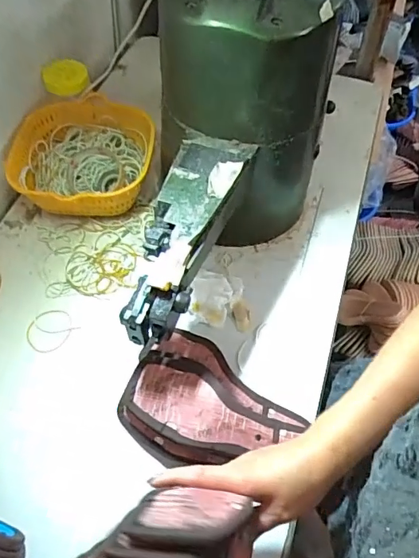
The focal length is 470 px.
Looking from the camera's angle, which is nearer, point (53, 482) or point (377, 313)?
point (53, 482)

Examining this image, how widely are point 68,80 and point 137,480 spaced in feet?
2.015

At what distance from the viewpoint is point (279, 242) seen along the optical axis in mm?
718

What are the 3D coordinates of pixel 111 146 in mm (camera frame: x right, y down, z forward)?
(-153, -205, 738)

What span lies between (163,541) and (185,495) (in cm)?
7.5

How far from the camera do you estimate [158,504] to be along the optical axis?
33.5 cm

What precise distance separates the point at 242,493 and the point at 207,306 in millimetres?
292

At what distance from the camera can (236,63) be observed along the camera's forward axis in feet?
1.624

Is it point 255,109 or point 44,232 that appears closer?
point 255,109

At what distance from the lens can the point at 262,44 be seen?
478mm

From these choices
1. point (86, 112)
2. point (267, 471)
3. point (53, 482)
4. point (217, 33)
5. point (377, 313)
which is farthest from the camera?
point (377, 313)

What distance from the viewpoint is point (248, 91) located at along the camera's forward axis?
0.517 metres

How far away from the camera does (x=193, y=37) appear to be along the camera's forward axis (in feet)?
1.586

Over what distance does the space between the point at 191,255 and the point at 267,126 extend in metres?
0.188

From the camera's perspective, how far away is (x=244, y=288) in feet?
2.168

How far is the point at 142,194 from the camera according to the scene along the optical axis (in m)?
0.759

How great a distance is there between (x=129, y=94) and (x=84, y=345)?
60.6cm

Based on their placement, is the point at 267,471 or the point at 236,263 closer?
the point at 267,471

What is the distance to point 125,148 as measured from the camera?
2.431 feet

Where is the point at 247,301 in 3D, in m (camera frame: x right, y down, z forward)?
(0.053, 0.031, 0.649)

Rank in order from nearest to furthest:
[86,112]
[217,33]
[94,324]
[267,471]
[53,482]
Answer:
1. [267,471]
2. [217,33]
3. [53,482]
4. [94,324]
5. [86,112]

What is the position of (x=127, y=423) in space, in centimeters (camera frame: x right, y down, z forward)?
(-9.8, 17.3, 55.1)

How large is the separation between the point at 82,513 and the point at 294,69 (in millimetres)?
532
